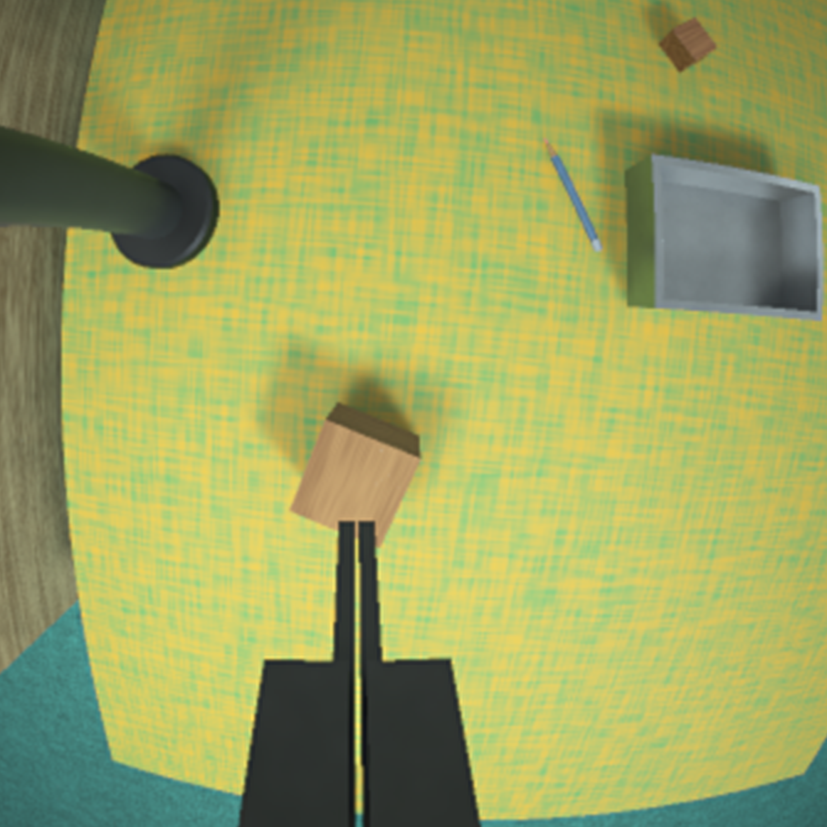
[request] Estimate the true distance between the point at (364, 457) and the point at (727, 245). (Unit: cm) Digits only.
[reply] 33
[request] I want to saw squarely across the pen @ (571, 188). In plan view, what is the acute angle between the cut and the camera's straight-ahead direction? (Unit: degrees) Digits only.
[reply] 65
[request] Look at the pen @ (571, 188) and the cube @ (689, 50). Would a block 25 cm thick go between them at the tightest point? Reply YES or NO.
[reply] NO
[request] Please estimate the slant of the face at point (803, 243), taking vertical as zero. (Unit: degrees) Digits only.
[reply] 1
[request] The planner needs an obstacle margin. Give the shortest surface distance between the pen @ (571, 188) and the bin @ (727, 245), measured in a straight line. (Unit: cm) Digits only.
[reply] 2
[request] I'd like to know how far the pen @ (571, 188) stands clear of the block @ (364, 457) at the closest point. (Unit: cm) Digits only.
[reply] 19
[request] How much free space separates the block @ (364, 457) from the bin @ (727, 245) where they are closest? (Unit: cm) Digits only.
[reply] 19
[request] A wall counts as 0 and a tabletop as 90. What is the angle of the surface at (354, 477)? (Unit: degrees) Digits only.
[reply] 90
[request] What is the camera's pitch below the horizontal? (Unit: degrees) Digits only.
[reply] 79
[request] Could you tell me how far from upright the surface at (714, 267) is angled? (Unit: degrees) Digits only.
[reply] 90
